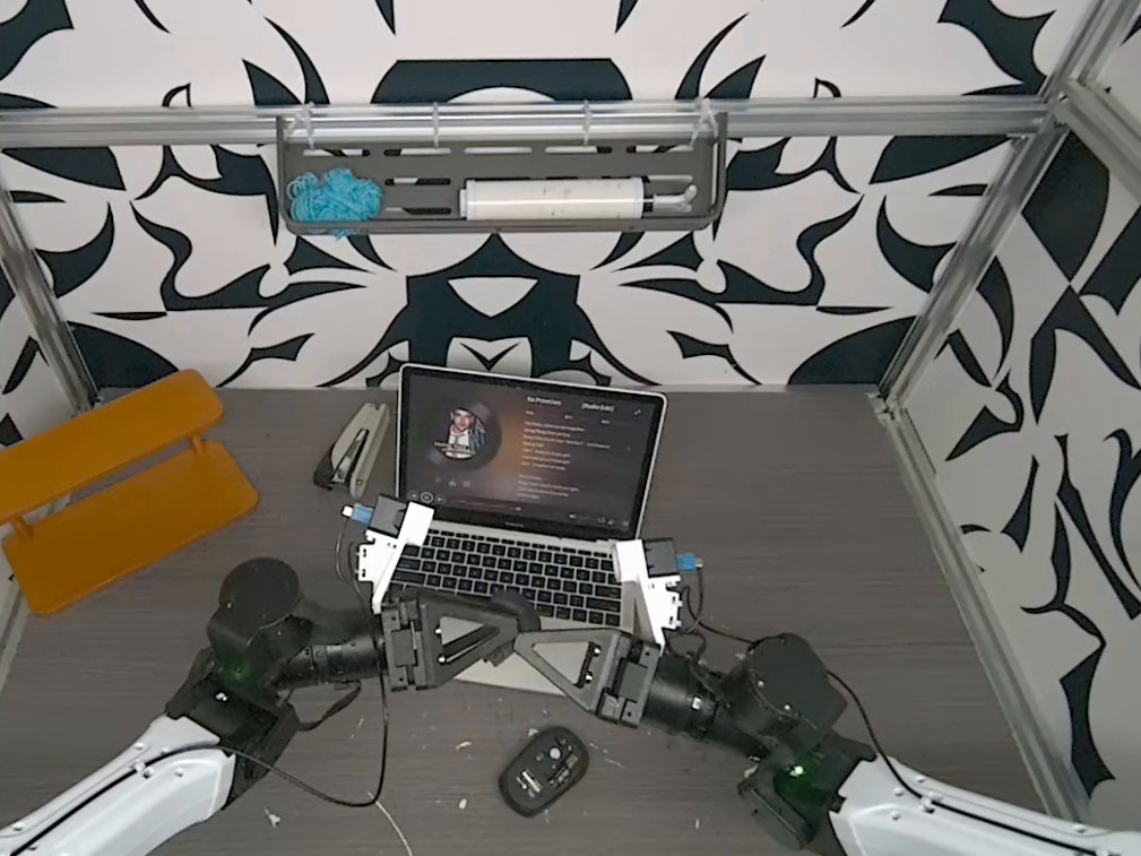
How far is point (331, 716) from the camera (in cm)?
68.1
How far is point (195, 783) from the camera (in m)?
0.56
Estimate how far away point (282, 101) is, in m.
0.93
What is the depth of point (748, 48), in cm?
89.1
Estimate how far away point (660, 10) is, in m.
0.86
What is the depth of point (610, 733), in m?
0.90
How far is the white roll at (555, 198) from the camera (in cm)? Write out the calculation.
True size ≈ 20.4 cm
Endpoints: (459, 198), (651, 198)
Size in the image = 651 - 459 = 192 px
Focal length ≈ 860 px
Distance = focal length · true size / size in the image = 860 · 20.4 / 192 = 91.4 cm
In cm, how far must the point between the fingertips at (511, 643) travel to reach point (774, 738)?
20.0
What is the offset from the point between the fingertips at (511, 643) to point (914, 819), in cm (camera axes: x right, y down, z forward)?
24.8, 8.8, -12.6
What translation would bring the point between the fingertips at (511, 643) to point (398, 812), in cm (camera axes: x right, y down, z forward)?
-9.9, 20.4, 18.3
